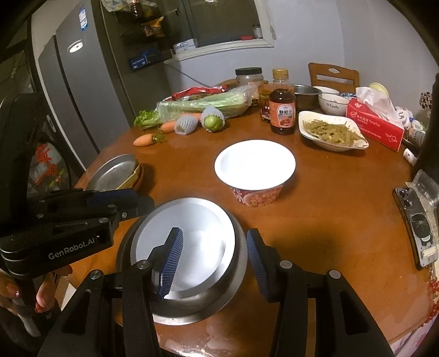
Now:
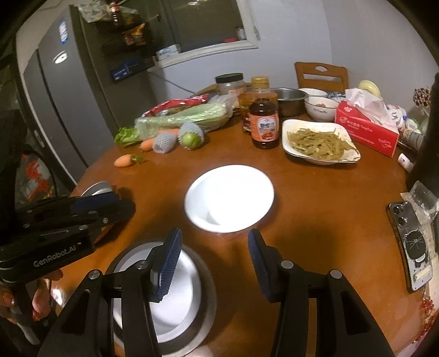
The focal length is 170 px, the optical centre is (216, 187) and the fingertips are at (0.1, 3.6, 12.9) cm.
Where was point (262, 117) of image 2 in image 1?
[282, 105]
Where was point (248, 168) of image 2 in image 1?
[271, 142]
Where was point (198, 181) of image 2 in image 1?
[221, 155]
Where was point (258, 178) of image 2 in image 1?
[280, 150]
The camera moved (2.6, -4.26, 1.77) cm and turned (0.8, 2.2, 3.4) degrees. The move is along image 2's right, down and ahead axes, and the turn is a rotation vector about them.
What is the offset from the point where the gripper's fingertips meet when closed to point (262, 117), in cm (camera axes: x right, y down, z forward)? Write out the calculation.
Same point in image 1: (282, 105)
Lens distortion: too large to triangulate
Depth by eye ≈ 29.8 cm
Right of the camera ≈ 8.9 cm
Down from the camera ≈ -13.4 cm
Offset = (right, down, depth) - fingertips = (8.9, -13.4, 29.8) - (0.1, 3.6, 12.9) = (8.8, -17.0, 16.9) cm
If I closed now, would that point be between the fingertips? no
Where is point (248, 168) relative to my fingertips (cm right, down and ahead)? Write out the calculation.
Same point in image 1: (271, 142)
Lens distortion: too large to triangulate
Depth by eye ≈ 23.2 cm
Right of the camera ≈ 4.5 cm
Down from the camera ≈ -2.7 cm
Offset = (right, down, depth) - fingertips = (4.5, -2.7, 23.2) - (0.1, 3.6, 12.9) = (4.4, -6.3, 10.3) cm
If I closed now, would that point be between the fingertips? no
